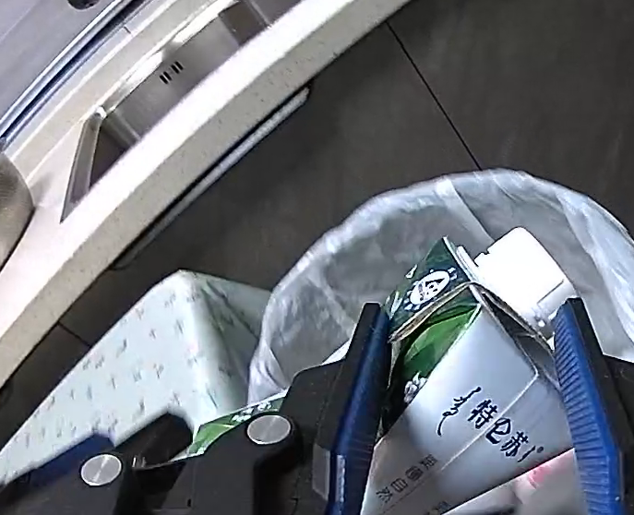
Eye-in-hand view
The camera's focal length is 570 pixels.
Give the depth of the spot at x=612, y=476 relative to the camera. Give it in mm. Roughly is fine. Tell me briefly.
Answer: The camera is 65 millimetres from the spot at x=612, y=476.
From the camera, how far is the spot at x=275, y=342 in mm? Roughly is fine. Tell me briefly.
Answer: The camera is 378 millimetres from the spot at x=275, y=342.
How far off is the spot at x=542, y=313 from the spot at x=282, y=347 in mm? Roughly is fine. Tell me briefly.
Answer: About 273 millimetres.
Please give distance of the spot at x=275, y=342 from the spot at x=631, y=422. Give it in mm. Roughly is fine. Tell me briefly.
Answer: 315 millimetres
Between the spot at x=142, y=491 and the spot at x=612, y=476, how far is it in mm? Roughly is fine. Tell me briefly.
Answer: 67 millimetres
